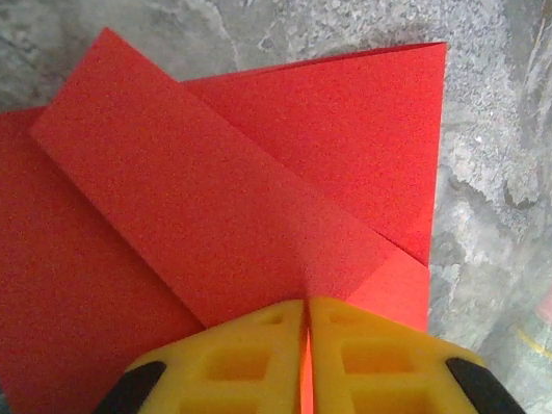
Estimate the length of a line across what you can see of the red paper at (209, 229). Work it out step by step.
True size ~ 2.8 cm
Opposite edges: (168, 285), (267, 154)
Size in the image = sqrt((267 - 168)**2 + (285 - 154)**2) = 164 px
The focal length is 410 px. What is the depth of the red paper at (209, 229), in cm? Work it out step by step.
Distance from the camera = focal length * true size / size in the image = 410 * 2.8 / 164 = 7.0 cm
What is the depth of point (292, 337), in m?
0.070
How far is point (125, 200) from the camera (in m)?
0.060
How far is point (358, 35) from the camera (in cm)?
8.2
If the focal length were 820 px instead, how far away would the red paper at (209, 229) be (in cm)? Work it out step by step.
Distance from the camera = focal length * true size / size in the image = 820 * 2.8 / 164 = 14.0 cm
